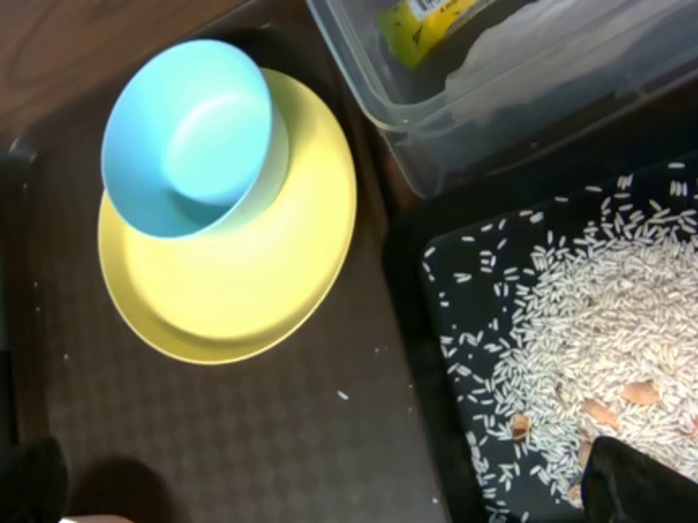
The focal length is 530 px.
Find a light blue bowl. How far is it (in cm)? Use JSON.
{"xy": [195, 140], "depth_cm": 35.0}
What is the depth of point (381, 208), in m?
0.296
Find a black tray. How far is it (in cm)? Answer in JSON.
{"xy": [543, 180], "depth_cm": 26.3}
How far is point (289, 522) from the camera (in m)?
0.301
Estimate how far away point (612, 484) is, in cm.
8.6
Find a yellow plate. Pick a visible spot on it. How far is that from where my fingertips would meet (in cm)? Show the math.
Where the fingertips would meet: at (316, 482), depth ≈ 9.5 cm
Yellow plate: at (216, 293), depth ≈ 33.2 cm
Ahead = object depth − fingertip depth = 33.2 − 9.5 = 23.7 cm
Right of the fingertips ≈ -6.4 cm
Down from the fingertips ≈ -3.2 cm
Total distance = √(ahead² + right² + down²) = √(23.7² + (-6.4)² + (-3.2)²) = 24.8 cm
